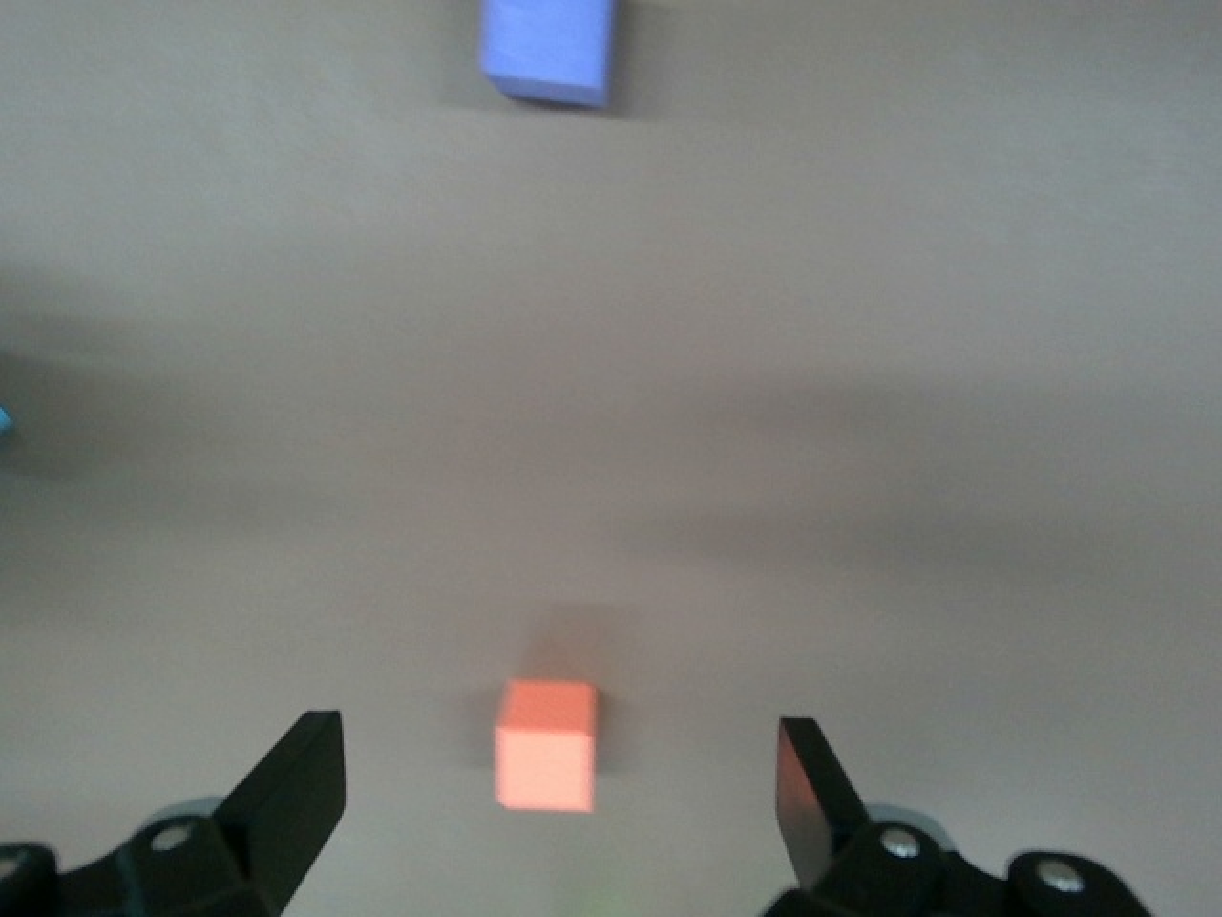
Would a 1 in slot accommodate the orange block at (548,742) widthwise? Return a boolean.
False

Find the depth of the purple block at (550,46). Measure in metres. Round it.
0.36

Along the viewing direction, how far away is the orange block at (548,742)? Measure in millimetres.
494

